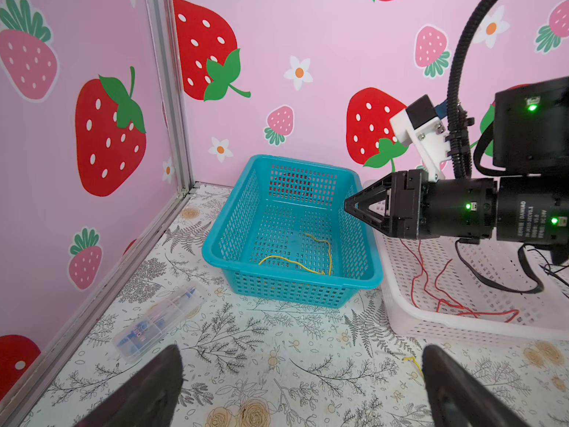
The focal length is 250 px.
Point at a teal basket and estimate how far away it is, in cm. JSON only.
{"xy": [286, 199], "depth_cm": 64.3}
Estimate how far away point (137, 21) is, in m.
0.447
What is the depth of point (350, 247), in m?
0.481
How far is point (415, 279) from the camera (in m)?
0.496
